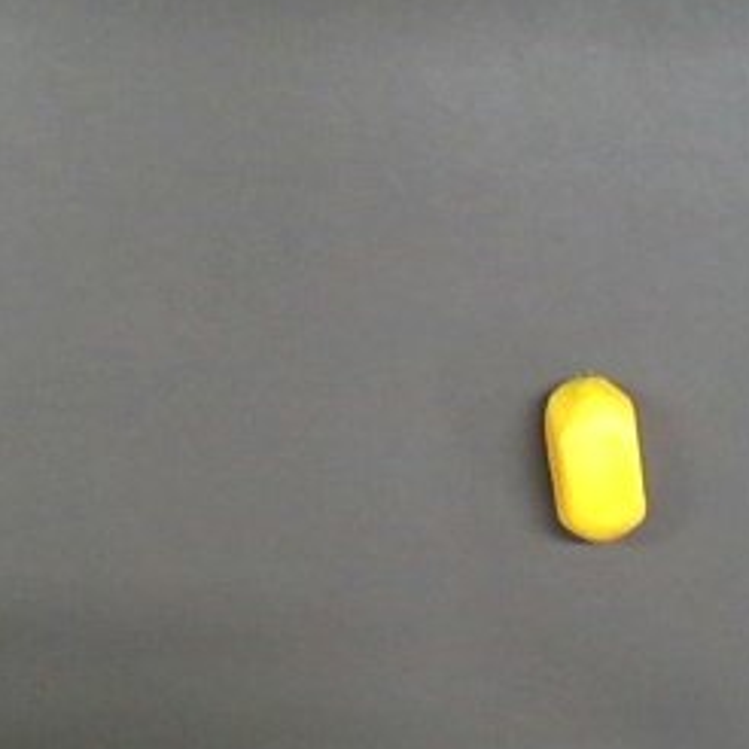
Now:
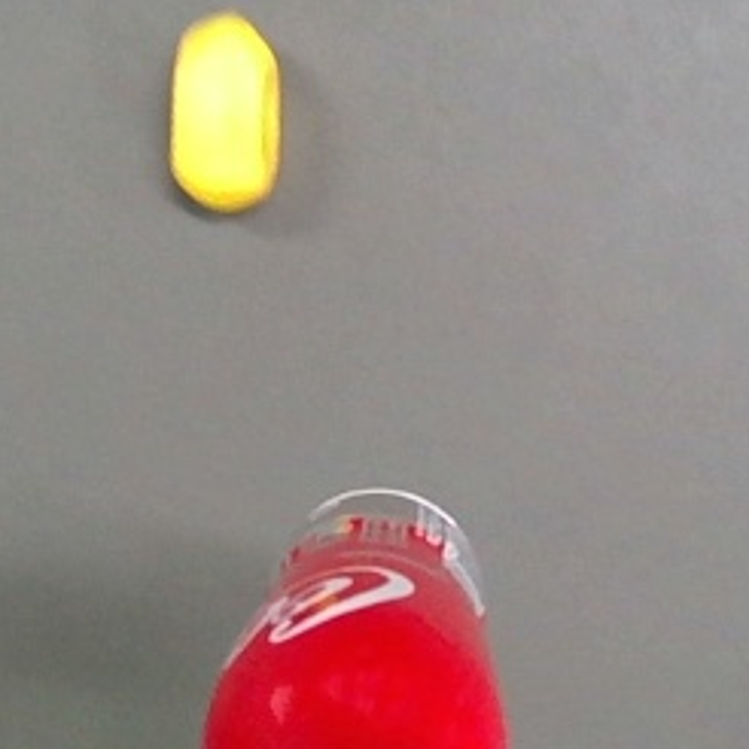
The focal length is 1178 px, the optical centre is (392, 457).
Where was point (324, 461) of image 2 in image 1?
[725, 722]
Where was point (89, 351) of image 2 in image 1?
[498, 677]
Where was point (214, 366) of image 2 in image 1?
[612, 665]
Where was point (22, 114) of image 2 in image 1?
[400, 490]
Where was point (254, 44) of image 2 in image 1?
[615, 395]
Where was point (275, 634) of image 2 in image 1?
moved
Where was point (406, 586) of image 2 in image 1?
moved
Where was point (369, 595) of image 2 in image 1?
moved
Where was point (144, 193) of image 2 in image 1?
[521, 531]
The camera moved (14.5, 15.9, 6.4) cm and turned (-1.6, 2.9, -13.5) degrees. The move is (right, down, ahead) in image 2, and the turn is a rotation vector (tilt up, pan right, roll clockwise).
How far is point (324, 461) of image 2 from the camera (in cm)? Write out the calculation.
Match in image 1: (725, 722)
Lens distortion: small
Corrected for the turn = (725, 722) rotated by (1.6, -2.9, 13.5) degrees = (594, 747)
Shift in y = 747 − 461 = 286 px
Pixels from centre = 747 − 457 = 290 px
Depth = (focal length × move down − pixels from centre × move ahead) / shift = (1178 × 15.9 − 290 × 6.4) / 286 = (18730.2 − 1856) / 286 = 16874.2 / 286 = 59.0 cm
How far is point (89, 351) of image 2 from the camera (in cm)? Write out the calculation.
Match in image 1: (498, 677)
Lens distortion: small
Corrected for the turn = (498, 677) rotated by (1.6, -2.9, 13.5) degrees = (388, 655)
Shift in y = 655 − 351 = 304 px
Pixels from centre = 655 − 457 = 198 px
Depth = (focal length × move down − pixels from centre × move ahead) / shift = (1178 × 15.9 − 198 × 6.4) / 304 = (18730.2 − 1267.2) / 304 = 17463 / 304 = 57.4 cm
